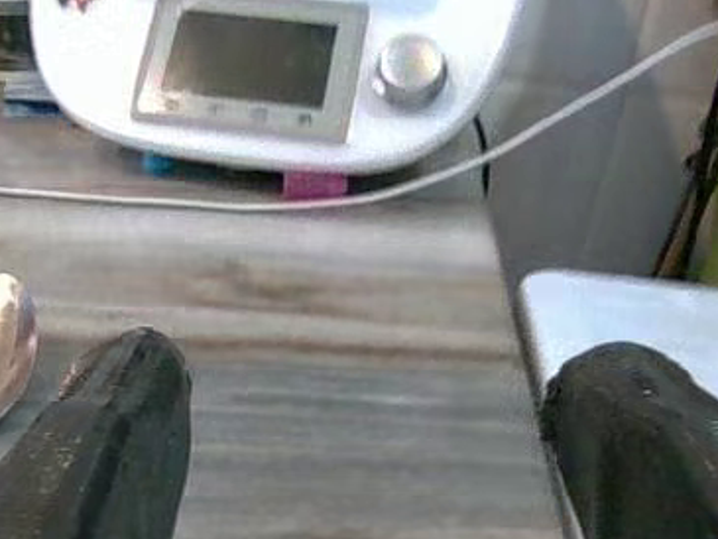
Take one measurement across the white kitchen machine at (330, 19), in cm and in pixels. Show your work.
Actual size ≈ 28.1 cm
Opposite edges: (32, 19), (516, 19)
Size in pixels = 516 - 32 = 484 px
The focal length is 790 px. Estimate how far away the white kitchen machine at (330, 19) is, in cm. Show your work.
Distance = focal length · actual size / size in pixels = 790 · 28.1 / 484 = 45.9 cm
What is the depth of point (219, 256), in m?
0.36
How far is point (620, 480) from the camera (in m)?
0.08
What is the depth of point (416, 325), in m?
0.32
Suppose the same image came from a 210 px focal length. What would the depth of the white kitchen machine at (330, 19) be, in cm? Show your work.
Distance = focal length · actual size / size in pixels = 210 · 28.1 / 484 = 12.2 cm
